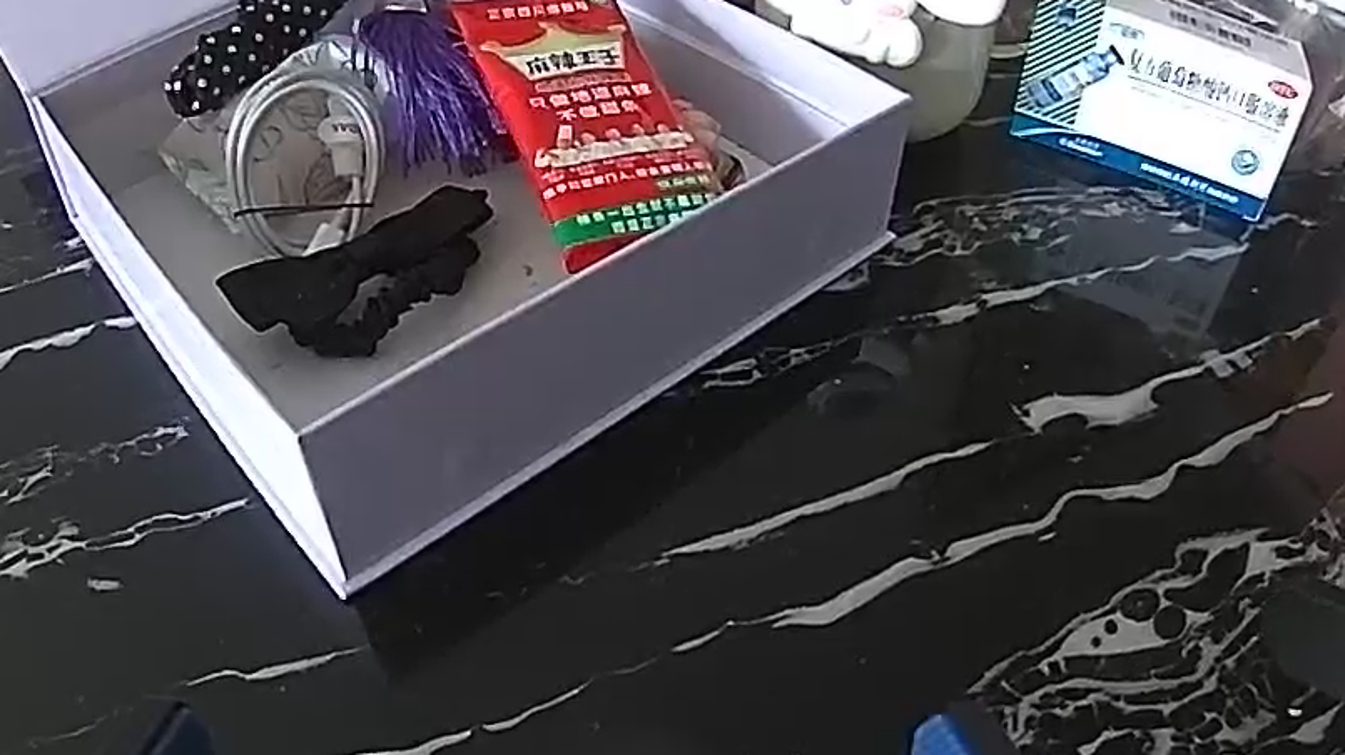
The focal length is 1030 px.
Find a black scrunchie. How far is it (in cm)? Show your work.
Pixel: (361, 281)
Endpoints: (257, 330), (478, 243)
Size in pixels = sqrt((478 - 257)^2 + (330 - 243)^2) = 238 px
Real size: about 7.7 cm
Depth = focal length * real size / size in pixels = 1030 * 7.7 / 238 = 33.3 cm
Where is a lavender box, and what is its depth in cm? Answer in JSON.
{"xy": [513, 376], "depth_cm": 25.8}
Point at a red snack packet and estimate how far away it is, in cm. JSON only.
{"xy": [588, 126], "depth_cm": 31.2}
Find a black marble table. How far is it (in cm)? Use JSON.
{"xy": [746, 675], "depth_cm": 24.5}
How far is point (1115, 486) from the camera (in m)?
0.278
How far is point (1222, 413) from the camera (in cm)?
29.6
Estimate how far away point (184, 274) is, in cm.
34.9
